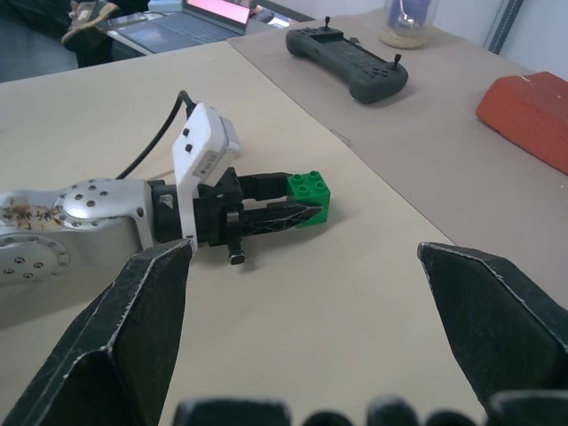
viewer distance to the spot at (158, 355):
7.1 cm
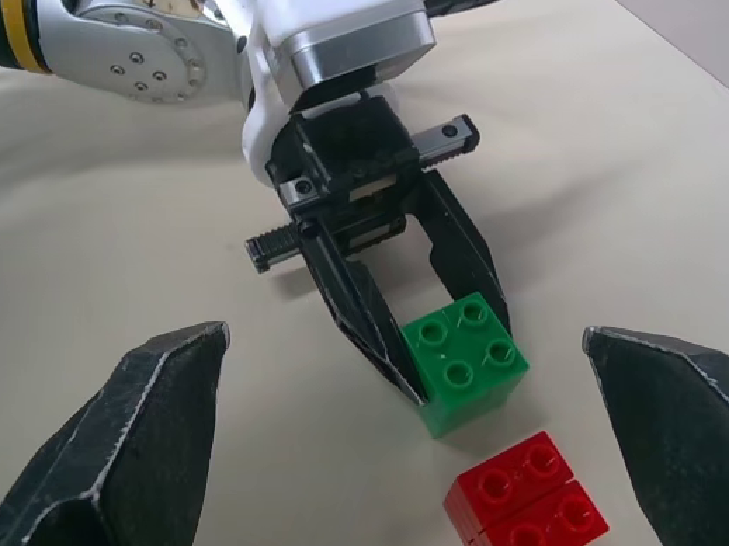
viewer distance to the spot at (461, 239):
19.7 cm
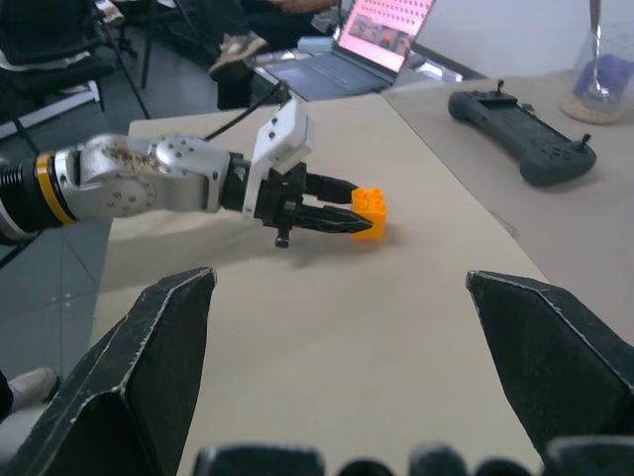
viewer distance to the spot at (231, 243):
38.6 cm
